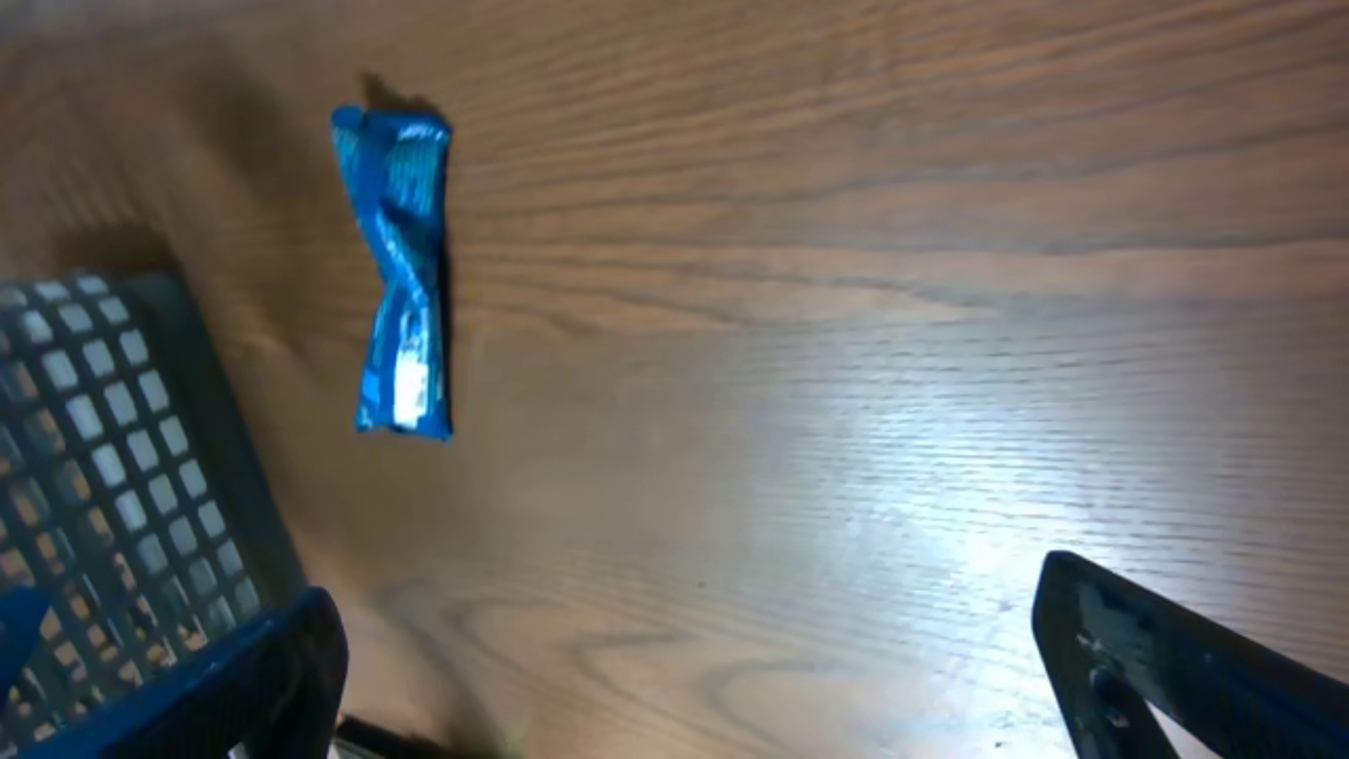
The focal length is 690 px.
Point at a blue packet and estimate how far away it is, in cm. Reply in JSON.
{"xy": [390, 146], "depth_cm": 33.2}
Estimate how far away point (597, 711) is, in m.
0.463
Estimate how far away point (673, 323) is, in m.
0.315
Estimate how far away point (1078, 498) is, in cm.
25.6
